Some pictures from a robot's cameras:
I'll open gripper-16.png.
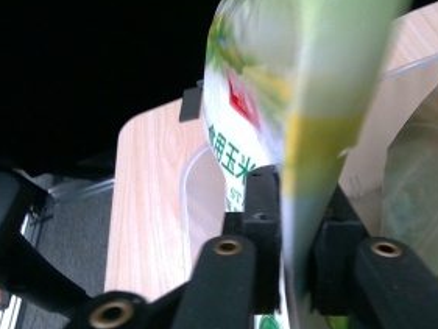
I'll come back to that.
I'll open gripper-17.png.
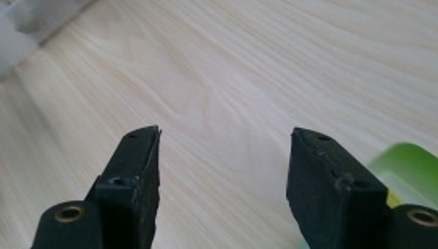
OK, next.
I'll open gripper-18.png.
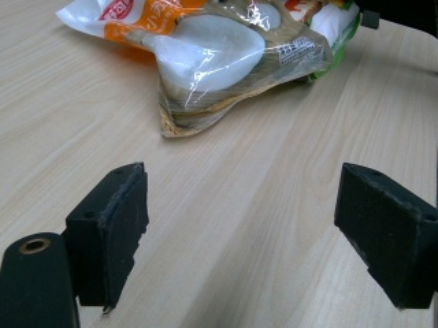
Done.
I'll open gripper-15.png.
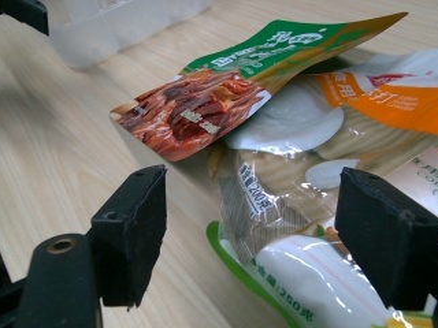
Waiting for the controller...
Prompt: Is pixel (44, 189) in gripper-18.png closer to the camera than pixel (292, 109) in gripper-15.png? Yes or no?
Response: yes

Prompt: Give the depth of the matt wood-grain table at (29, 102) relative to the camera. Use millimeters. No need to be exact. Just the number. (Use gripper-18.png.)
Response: 214

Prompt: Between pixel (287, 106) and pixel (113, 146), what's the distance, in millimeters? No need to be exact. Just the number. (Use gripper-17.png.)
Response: 124

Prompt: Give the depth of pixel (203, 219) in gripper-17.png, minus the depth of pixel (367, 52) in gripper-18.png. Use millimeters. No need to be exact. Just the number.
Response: -109

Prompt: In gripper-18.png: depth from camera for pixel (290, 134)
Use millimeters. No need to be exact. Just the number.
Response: 222

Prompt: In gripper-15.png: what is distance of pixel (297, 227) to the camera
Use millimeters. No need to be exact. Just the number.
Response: 135

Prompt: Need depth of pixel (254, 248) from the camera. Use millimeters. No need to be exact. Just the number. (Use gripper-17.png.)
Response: 193

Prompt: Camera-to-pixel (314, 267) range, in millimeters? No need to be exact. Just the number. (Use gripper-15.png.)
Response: 123

